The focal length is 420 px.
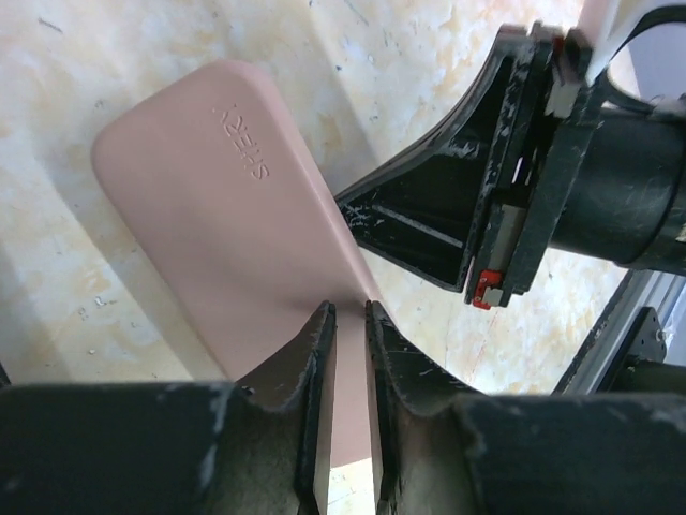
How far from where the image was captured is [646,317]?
0.456 metres

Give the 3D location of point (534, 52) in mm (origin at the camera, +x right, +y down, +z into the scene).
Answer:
(57, -64, 128)

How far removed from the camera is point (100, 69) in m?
0.165

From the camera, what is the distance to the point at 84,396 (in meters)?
0.034

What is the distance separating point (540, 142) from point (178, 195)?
0.405 feet

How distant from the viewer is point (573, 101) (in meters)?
0.116

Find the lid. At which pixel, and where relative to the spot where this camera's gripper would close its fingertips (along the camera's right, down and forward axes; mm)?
[214,204], offset (-45, -37, -11)

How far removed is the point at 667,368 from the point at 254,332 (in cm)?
41.9

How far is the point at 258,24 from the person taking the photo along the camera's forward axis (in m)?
0.205

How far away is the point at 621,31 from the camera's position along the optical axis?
11.5 cm

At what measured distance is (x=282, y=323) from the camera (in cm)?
15.5

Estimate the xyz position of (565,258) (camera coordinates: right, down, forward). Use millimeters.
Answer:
(194, 0, 373)

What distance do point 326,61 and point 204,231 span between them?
135 millimetres

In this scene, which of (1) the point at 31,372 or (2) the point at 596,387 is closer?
(1) the point at 31,372

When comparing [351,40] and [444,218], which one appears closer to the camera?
[444,218]

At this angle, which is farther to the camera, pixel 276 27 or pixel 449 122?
pixel 276 27

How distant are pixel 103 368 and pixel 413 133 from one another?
0.210 metres

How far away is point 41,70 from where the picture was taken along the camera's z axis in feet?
0.503
